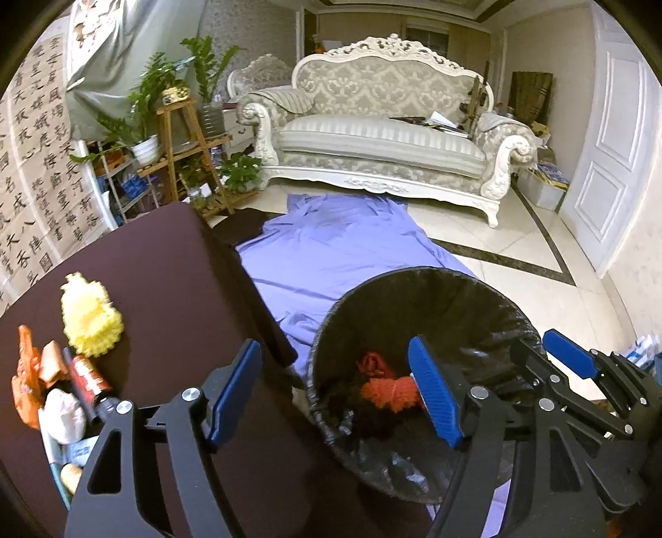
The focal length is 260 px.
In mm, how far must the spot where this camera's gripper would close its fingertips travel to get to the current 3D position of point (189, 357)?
102

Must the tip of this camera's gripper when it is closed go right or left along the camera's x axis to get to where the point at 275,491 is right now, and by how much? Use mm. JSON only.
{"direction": "left", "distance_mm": 30}

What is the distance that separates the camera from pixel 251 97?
1232 mm

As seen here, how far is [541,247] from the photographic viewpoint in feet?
4.215

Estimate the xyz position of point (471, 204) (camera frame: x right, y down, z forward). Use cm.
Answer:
(82.7, -45.5, 134.1)

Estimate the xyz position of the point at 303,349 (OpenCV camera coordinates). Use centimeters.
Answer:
(-10.4, 23.3, 81.6)

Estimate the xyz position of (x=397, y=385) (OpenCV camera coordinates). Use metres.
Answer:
(0.086, 0.146, 0.320)

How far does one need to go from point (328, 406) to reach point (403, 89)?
6.659 feet

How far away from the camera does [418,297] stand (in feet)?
1.054

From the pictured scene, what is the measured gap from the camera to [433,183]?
4.379ft

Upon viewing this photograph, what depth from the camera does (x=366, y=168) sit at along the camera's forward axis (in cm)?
139.2

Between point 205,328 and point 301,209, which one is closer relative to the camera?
point 205,328

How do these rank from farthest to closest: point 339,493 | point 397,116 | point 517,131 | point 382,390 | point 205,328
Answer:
point 397,116 → point 517,131 → point 382,390 → point 205,328 → point 339,493

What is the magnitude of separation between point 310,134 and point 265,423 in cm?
150.3

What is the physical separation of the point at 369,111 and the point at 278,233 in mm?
1208

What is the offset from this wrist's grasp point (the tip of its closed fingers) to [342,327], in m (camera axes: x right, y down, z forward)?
(0.008, 0.018, 0.148)

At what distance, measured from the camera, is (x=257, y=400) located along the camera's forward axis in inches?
5.15

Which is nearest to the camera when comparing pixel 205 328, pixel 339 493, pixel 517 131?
pixel 339 493

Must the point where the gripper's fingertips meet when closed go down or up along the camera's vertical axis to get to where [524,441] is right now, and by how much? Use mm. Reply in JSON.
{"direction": "down", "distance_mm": 20}

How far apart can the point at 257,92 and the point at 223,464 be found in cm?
173.9

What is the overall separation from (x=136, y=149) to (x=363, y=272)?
1284mm

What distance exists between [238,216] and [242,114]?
0.698 meters

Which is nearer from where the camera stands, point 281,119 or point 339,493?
point 339,493

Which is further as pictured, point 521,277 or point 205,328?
point 521,277

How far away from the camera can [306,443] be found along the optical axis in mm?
121

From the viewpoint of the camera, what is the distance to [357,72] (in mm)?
1461

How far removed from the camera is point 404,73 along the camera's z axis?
1388mm
